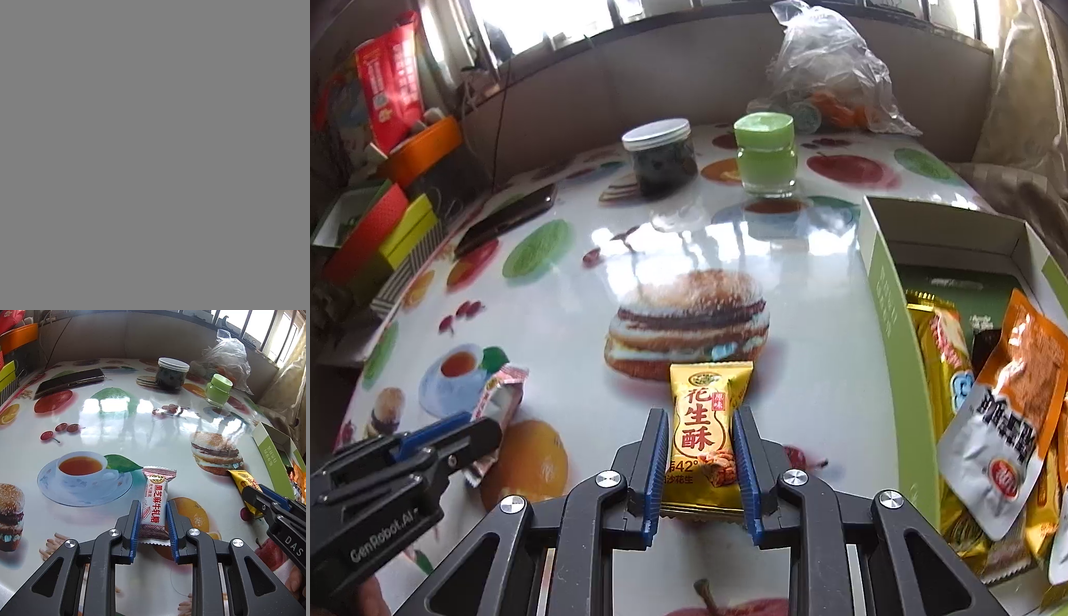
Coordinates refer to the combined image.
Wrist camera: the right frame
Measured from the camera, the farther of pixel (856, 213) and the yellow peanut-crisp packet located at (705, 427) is pixel (856, 213).
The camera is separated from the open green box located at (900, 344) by 114 mm.
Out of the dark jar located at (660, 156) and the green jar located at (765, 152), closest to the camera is the green jar.
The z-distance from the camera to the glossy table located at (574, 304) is 215 mm.
